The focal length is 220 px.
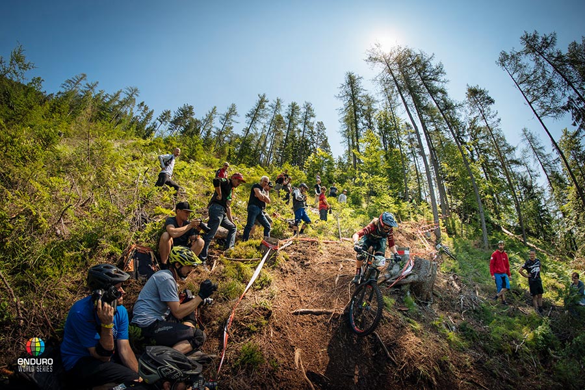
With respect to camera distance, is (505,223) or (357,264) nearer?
(357,264)

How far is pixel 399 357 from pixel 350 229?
22.4 feet

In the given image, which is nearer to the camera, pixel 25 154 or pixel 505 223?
pixel 25 154

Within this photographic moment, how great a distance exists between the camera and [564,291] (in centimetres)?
907

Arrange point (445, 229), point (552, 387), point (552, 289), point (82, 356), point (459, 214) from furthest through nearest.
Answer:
1. point (459, 214)
2. point (445, 229)
3. point (552, 289)
4. point (552, 387)
5. point (82, 356)

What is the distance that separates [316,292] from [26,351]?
499 centimetres

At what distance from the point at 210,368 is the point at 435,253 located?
1237cm

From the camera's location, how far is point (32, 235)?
3838 millimetres

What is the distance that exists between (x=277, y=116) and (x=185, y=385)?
35.6 m

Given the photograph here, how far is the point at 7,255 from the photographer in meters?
3.54

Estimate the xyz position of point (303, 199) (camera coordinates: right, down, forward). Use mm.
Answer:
(456, 196, 8898)

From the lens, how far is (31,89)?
27.0 feet

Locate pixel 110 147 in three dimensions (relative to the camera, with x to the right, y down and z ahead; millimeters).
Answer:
(-5580, -1447, 6812)

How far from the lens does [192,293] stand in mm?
4586

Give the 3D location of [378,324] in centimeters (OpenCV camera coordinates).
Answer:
(181, 271, 465)

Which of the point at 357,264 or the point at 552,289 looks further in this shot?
the point at 552,289

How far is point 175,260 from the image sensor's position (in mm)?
3396

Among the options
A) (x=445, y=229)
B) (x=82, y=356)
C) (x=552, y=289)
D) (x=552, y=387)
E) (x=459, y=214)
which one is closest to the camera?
(x=82, y=356)

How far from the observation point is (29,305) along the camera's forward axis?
10.6 ft

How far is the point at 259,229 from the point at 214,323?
4026 mm

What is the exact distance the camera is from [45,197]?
4164mm

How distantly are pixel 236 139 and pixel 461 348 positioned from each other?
3514cm

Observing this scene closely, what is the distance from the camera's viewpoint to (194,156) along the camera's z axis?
59.1 feet
